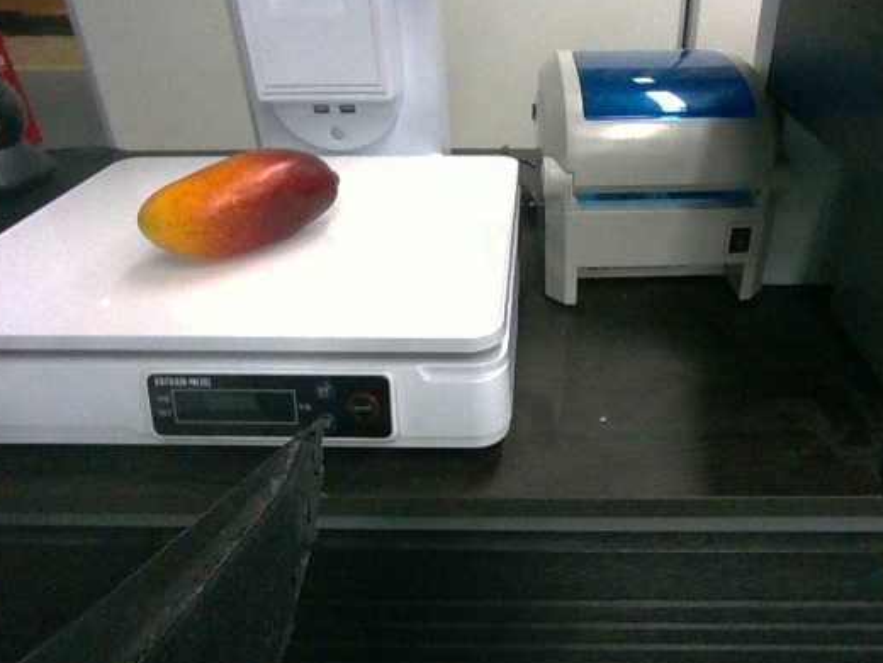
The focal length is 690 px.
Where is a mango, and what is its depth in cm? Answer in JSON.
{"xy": [240, 203], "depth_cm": 40.4}
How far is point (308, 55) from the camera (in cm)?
59.4
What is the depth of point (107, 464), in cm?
39.1
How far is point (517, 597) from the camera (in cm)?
40.9
